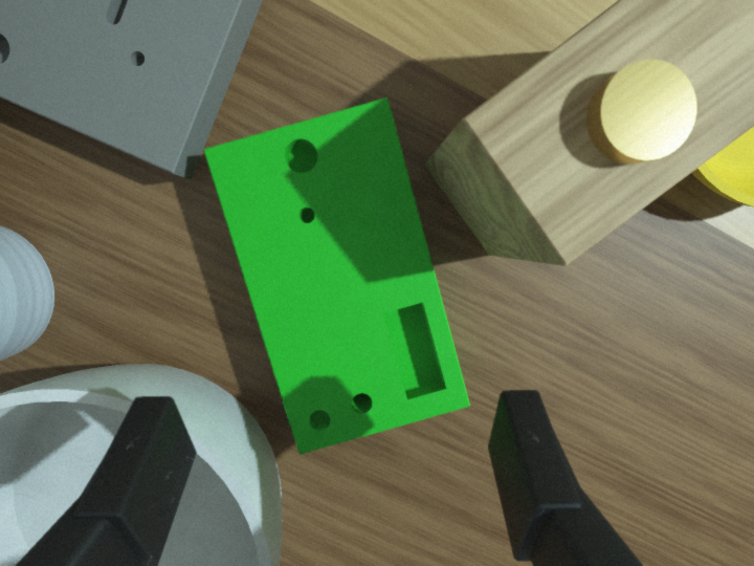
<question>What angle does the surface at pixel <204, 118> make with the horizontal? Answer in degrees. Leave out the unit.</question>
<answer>90</answer>
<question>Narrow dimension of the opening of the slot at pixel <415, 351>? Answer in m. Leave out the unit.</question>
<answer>0.015</answer>
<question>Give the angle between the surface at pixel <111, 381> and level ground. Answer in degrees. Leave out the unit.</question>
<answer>86</answer>
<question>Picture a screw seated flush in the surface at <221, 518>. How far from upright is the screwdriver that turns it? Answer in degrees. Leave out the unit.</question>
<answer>0</answer>
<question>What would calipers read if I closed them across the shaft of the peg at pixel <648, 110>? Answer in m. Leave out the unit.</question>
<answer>0.022</answer>
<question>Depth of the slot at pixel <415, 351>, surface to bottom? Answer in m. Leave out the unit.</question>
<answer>0.009</answer>
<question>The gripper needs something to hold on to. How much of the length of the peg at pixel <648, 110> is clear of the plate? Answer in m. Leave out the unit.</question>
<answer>0.007</answer>
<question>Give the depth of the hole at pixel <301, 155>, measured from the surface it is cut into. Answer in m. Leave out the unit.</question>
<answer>0.009</answer>
